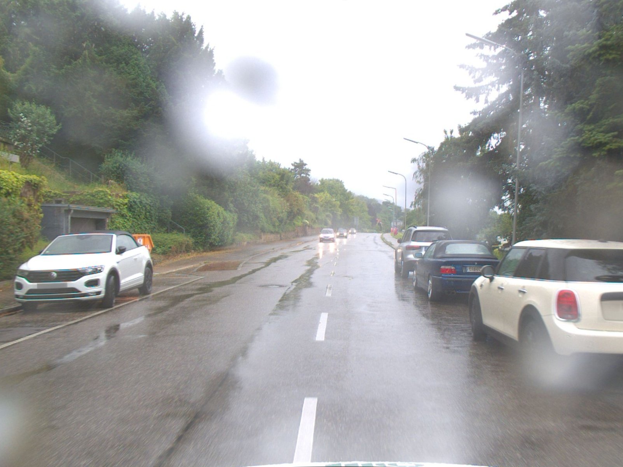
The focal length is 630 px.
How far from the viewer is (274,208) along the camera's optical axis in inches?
2422

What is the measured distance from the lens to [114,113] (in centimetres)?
3391

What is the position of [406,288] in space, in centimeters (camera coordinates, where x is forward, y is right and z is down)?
(1663, 252, 140)

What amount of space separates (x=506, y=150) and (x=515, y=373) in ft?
77.7

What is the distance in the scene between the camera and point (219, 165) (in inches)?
1559

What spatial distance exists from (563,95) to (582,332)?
1768 cm

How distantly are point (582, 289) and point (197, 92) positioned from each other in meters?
34.3

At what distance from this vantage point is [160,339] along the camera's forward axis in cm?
885

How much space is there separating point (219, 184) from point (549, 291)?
34342mm

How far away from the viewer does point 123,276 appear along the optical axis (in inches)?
529

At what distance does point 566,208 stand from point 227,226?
948 inches

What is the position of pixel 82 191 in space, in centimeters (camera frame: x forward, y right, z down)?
(2923, -1042, -184)

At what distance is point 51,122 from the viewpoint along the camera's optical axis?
30181mm

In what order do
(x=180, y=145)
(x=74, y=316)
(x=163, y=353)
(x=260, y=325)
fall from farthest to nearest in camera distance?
(x=180, y=145), (x=74, y=316), (x=260, y=325), (x=163, y=353)

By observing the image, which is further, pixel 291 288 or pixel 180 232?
pixel 180 232

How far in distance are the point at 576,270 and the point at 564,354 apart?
80cm

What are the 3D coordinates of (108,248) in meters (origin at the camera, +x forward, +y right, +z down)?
(13.76, -4.35, 0.30)

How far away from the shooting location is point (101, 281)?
487 inches

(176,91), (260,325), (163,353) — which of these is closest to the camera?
(163,353)

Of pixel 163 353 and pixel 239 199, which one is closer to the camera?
pixel 163 353

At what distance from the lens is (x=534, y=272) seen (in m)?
6.23

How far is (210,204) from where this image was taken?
3633 cm
